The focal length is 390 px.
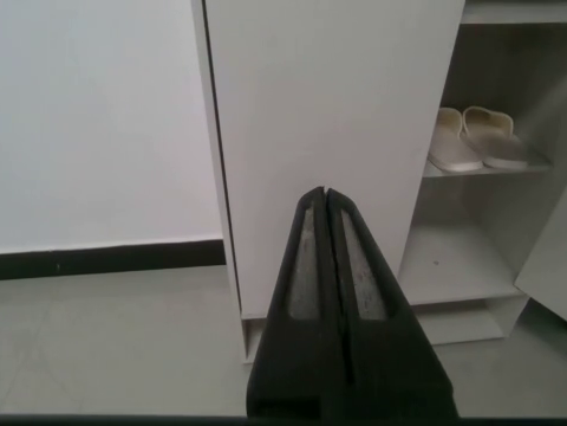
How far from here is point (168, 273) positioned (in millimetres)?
834

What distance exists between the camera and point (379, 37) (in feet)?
1.15

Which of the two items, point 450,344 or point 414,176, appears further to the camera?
point 450,344

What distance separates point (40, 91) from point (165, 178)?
0.23 m

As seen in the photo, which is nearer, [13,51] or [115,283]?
[13,51]

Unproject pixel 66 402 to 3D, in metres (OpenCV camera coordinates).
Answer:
(-0.352, 0.309, 0.634)

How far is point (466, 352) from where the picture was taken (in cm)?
69.3

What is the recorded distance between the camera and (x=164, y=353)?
0.70 m

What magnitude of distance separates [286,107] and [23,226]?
25.54 inches

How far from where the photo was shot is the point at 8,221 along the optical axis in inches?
29.72

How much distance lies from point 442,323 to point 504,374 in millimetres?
130

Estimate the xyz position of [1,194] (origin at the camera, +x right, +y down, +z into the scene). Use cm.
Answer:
(-51.3, -3.3, 71.9)

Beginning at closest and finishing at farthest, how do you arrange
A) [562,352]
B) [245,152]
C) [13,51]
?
1. [245,152]
2. [13,51]
3. [562,352]

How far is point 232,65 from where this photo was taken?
350 mm

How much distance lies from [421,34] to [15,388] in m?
0.80

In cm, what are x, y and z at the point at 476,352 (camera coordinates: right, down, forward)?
(35.4, 25.4, 69.4)

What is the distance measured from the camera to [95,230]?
0.78 meters

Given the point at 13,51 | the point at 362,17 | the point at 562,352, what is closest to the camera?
the point at 362,17

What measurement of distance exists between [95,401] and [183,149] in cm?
44.3

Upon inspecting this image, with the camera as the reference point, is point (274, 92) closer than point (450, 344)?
Yes

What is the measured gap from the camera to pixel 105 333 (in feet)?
2.40

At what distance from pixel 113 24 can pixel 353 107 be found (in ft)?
1.31

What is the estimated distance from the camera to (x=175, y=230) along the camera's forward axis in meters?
0.80
